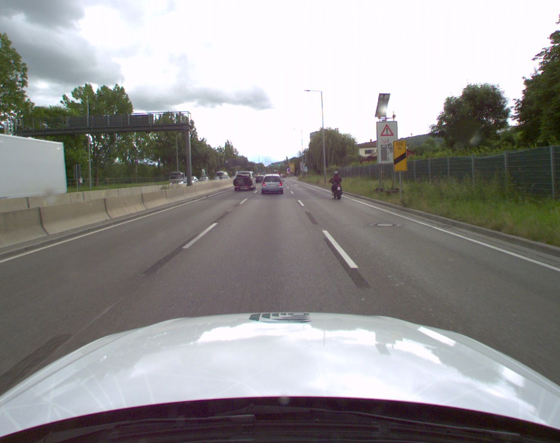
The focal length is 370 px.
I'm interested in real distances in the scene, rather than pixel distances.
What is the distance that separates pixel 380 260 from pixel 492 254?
2.19 meters

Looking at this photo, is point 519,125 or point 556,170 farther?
point 519,125

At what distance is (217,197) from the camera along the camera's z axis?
25170 mm

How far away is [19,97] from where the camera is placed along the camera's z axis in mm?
36507

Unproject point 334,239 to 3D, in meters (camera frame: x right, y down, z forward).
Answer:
(1.26, 0.37, 8.75)

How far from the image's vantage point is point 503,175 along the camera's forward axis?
1417cm

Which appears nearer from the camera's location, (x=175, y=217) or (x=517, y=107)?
(x=175, y=217)

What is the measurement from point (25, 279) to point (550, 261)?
8.49m

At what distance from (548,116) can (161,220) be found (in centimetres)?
1700

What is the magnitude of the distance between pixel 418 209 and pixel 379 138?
870 centimetres

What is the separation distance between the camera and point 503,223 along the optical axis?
29.7 feet

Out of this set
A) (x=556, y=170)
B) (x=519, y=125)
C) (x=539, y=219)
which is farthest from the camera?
(x=519, y=125)

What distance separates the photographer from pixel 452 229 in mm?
10085

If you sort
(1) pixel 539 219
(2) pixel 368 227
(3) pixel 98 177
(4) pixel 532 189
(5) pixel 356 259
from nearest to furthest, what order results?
(5) pixel 356 259, (1) pixel 539 219, (2) pixel 368 227, (4) pixel 532 189, (3) pixel 98 177

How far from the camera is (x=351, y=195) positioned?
83.4 ft

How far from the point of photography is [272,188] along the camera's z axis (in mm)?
28368

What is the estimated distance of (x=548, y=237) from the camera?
7544 mm

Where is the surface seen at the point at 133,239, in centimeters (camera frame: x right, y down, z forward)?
(-360, 40, 905)

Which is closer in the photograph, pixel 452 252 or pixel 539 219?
pixel 452 252

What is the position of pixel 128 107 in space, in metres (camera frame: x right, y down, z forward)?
(-25.93, -19.38, 60.58)

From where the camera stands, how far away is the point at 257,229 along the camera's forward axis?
1033cm

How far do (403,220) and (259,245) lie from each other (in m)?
5.97

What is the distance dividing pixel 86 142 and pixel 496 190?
200 feet
